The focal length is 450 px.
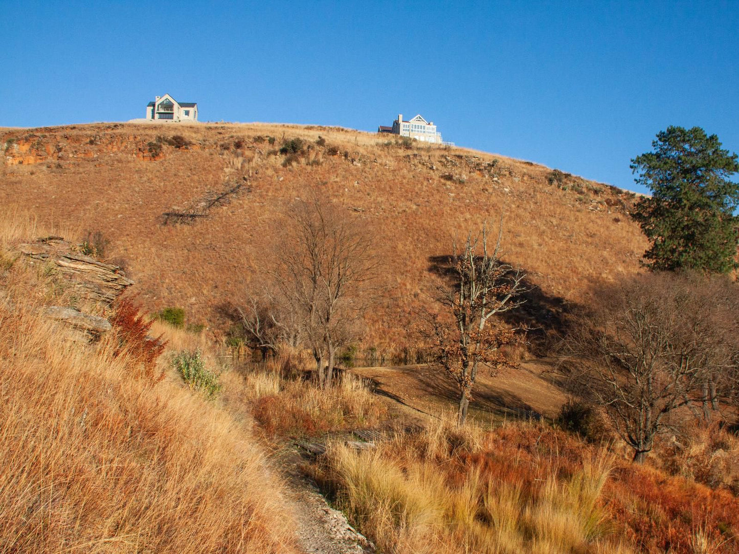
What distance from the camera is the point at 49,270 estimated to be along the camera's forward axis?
25.2 ft

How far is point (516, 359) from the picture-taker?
75.3ft

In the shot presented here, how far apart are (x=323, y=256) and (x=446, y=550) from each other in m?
11.4

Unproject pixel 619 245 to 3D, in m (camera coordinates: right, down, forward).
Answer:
(21.41, -2.74, 38.25)

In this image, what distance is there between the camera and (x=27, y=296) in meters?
6.33

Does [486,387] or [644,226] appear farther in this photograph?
[644,226]

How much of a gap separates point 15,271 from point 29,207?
37170 mm

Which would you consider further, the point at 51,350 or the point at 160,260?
the point at 160,260

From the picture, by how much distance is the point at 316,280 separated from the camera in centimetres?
1368

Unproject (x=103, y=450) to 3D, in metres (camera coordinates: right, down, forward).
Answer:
(-2.12, 1.38, 3.55)

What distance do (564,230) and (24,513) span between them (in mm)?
42116

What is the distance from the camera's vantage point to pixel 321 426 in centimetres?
983

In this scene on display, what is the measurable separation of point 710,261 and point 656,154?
228 inches

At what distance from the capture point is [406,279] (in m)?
30.2

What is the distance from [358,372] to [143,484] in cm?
1381

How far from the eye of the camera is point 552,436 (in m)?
10.5

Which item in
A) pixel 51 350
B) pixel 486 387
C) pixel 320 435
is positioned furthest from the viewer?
pixel 486 387

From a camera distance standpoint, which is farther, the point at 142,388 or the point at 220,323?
the point at 220,323

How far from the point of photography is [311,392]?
1147cm

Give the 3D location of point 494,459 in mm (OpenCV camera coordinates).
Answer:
(2118, 3082, 7535)

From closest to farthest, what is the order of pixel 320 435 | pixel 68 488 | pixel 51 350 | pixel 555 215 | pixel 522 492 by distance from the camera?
pixel 68 488 < pixel 51 350 < pixel 522 492 < pixel 320 435 < pixel 555 215

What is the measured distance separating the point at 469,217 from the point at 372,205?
8.47 m

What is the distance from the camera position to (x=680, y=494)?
285 inches
